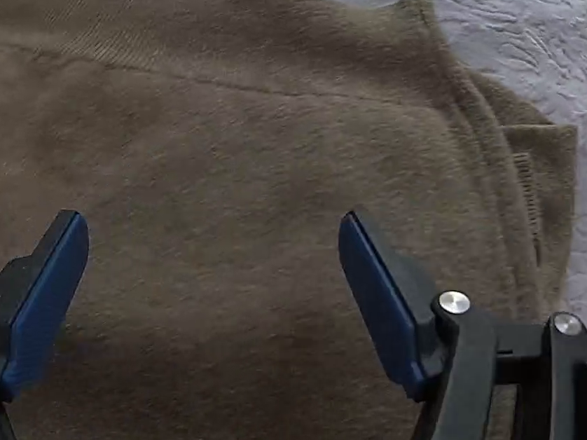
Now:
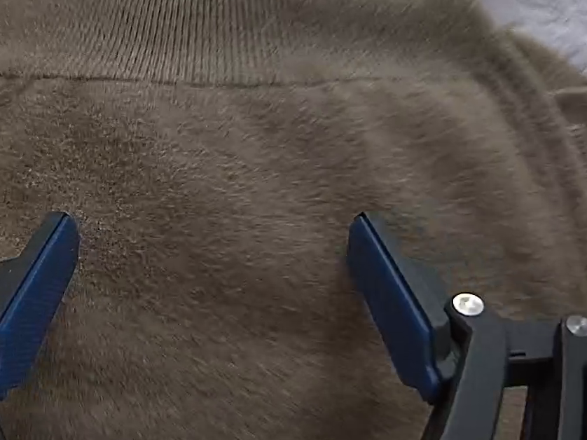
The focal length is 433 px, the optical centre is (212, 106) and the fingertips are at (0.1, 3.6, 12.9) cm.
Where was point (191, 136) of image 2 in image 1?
[190, 117]
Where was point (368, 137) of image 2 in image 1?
[326, 134]
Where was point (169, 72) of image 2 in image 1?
[181, 69]
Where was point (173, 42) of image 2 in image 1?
[188, 47]
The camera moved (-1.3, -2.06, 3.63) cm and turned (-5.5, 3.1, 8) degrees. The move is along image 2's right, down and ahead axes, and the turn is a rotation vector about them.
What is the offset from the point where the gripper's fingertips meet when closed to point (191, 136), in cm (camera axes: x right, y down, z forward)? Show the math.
Match in image 1: (190, 117)
Lens distortion: small
With the camera's turn undone = (190, 117) rotated by (5.5, -3.1, -8) degrees = (165, 80)
Parallax in y = 80 - 136 = -56 px
Pixels from centre = 80 - 106 = -26 px
Depth = (focal length · move down - pixels from centre · move ahead) / parallax = (433 · (-2.06) - (-26) · 3.63) / (-56) = (-891.98 - (-94.38)) / (-56) = -797.6 / (-56) = 14.2 cm
Right of the camera = (x - centre x) · depth / focal length = (191 - 212) · 14.2 / 433 = -0.7 cm
Down from the camera = (y - centre y) · depth / focal length = (136 - 106) · 14.2 / 433 = 1.0 cm
From the fingertips = (right, down, depth) - fingertips = (-0.7, 1.0, 14.2) - (0.1, 3.6, 12.9) = (-0.8, -2.6, 1.3) cm
If I closed now, would that point be between the fingertips? no
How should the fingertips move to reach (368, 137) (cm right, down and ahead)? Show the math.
Match in image 1: (326, 134)
Lens distortion: small
With the camera's turn undone = (326, 134) rotated by (5.5, -3.1, -8) degrees = (301, 78)
Parallax in x = 301 - 368 = -67 px
Pixels from centre = 301 - 212 = 89 px
Depth = (focal length · move right - pixels from centre · move ahead) / parallax = (433 · (-1.3) - 89 · 3.63) / (-67) = (-562.9 - 323.07) / (-67) = -885.97 / (-67) = 13.2 cm
Right of the camera ≈ 5.0 cm
Down from the camera ≈ 1.0 cm
From the fingertips = (right, down, depth) - fingertips = (5.0, 1.0, 13.2) - (0.1, 3.6, 12.9) = (4.9, -2.6, 0.3) cm
If I closed now, would that point be between the fingertips? no
